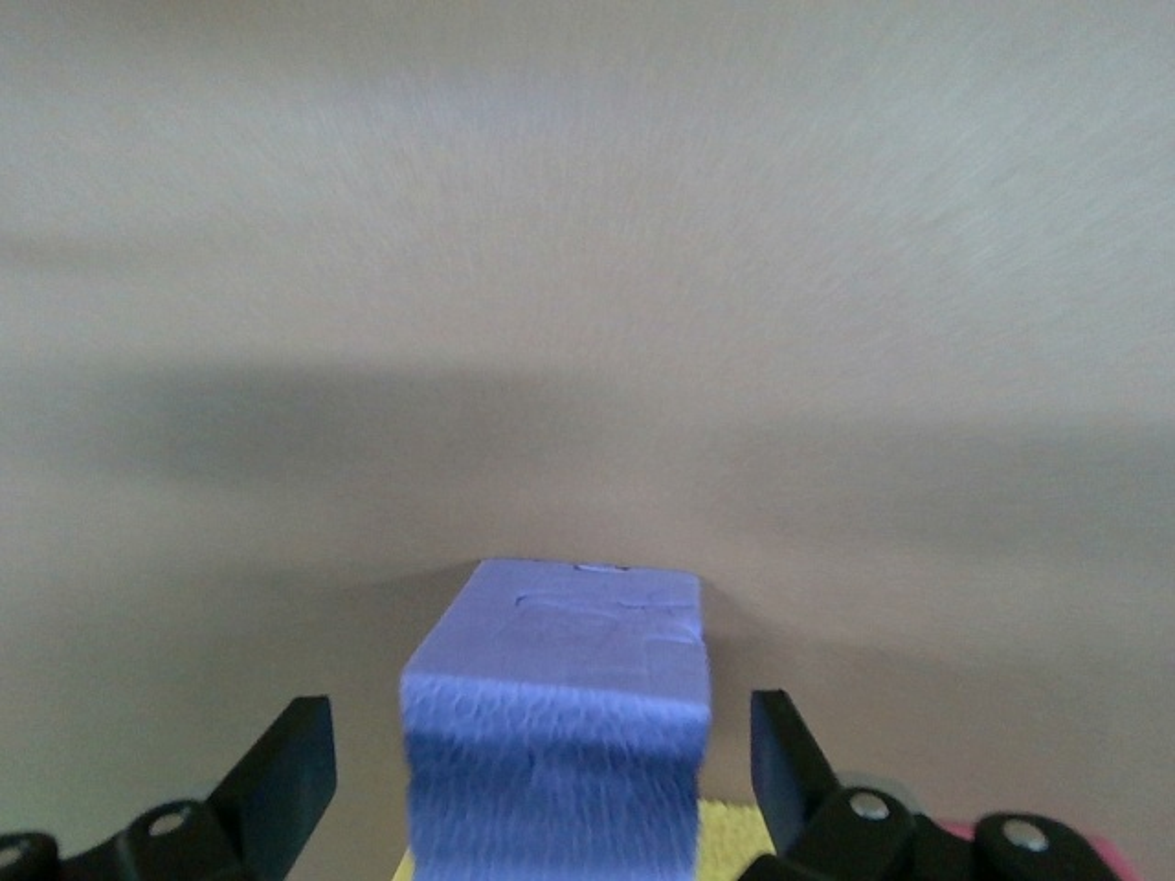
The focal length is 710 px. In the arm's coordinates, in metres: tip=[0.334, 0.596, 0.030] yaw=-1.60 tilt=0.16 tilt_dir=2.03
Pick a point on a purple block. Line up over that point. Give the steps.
Purple block: at (557, 689)
Where the gripper would land: (545, 702)
Error right in the picture ≈ 0.007 m
Error up in the picture ≈ 0.018 m
Picture right, in the arm's axes = (cos(yaw), sin(yaw)) = (cos(-1.60), sin(-1.60)) = (-0.029, -1.000)
Picture up, in the arm's axes = (-sin(yaw), cos(yaw)) = (1.000, -0.029)
Move = error right * picture right + error up * picture up = 0.007 * (-0.029, -1.000) + 0.018 * (1.000, -0.029) = (0.018, -0.008) m
New position = tip + move = (0.334, 0.596) + (0.018, -0.008) = (0.352, 0.588) m
Distance to move = sqrt(0.018^2 + (-0.008)^2) = 0.01970 m
Lined up already (within 0.02 m)? 0.01970 < 0.02, so yes
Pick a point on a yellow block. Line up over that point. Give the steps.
Yellow block: at (731, 839)
Where the gripper would land: (545, 702)
Error right in the picture ≈ 0.046 m
Error up in the picture ≈ -0.056 m
Picture right, in the arm's axes = (cos(yaw), sin(yaw)) = (cos(-1.60), sin(-1.60)) = (-0.029, -1.000)
Picture up, in the arm's axes = (-sin(yaw), cos(yaw)) = (1.000, -0.029)
Move = error right * picture right + error up * picture up = 0.046 * (-0.029, -1.000) + (-0.056) * (1.000, -0.029) = (-0.057, -0.044) m
New position = tip + move = (0.334, 0.596) + (-0.057, -0.044) = (0.277, 0.552) m
Distance to move = sqrt((-0.057)^2 + (-0.044)^2) = 0.072 m
Lined up already (within 0.02 m)? 0.072 >= 0.02, so no
